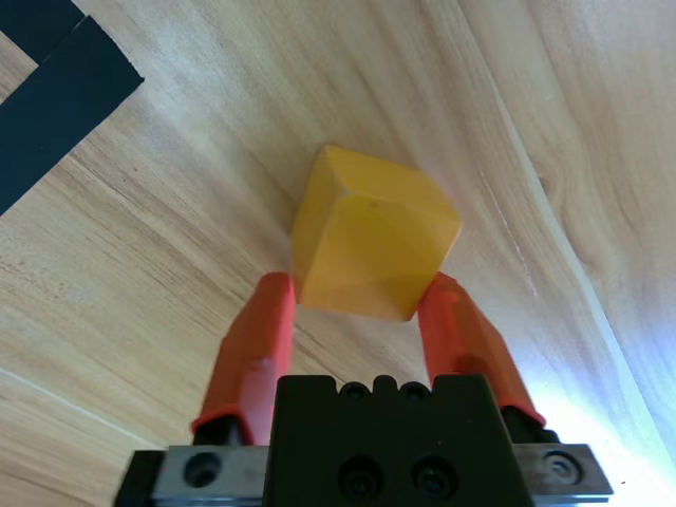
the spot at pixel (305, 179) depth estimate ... 0.145 m
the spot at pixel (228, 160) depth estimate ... 0.138 m
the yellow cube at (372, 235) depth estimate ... 0.113 m
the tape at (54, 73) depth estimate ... 0.117 m
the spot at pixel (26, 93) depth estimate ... 0.119 m
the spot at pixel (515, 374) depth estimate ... 0.099 m
